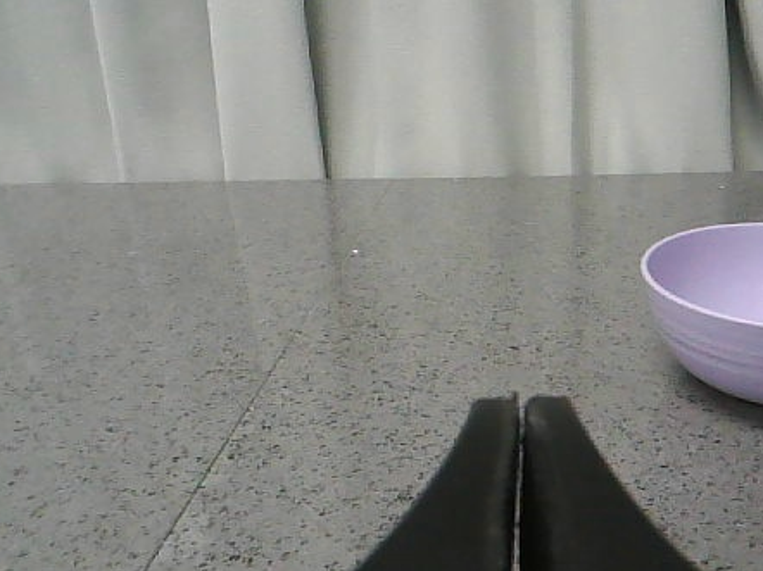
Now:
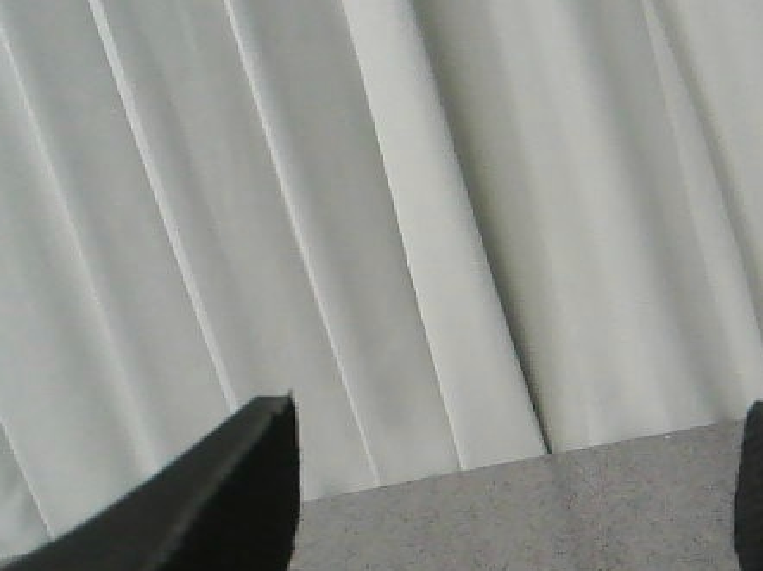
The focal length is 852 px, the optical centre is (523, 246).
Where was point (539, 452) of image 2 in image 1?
[317, 176]
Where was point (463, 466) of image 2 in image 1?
[227, 177]
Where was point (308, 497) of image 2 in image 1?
[35, 180]
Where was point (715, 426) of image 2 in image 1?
[507, 178]
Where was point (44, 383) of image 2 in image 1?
out of view
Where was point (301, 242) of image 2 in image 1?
out of view
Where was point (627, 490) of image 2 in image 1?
[401, 209]
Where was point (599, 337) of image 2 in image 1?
[407, 62]
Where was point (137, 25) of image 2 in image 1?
out of view
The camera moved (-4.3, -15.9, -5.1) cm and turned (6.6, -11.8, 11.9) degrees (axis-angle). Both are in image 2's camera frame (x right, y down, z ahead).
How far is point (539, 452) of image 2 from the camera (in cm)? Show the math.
Match in image 1: (317, 176)
Lens distortion: small
Corrected for the turn = (317, 176) rotated by (-6.6, 11.8, -11.9) degrees = (496, 299)
Disparity in y = 299 - 452 = -153 px
Pixels from centre = 299 - 246 = 53 px
Depth = (focal length * move down - pixels from centre * move ahead) / disparity = (852 * (-15.9) - 53 * (-5.1)) / (-153) = (-13546.8 - (-270.3)) / (-153) = -13276.5 / (-153) = 86.8 cm
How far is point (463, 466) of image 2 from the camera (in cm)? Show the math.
Match in image 1: (227, 177)
Lens distortion: small
Corrected for the turn = (227, 177) rotated by (-6.6, 11.8, -11.9) degrees = (414, 318)
Disparity in y = 318 - 466 = -148 px
Pixels from centre = 318 - 246 = 72 px
Depth = (focal length * move down - pixels from centre * move ahead) / disparity = (852 * (-15.9) - 72 * (-5.1)) / (-148) = (-13546.8 - (-367.2)) / (-148) = -13179.6 / (-148) = 89.1 cm
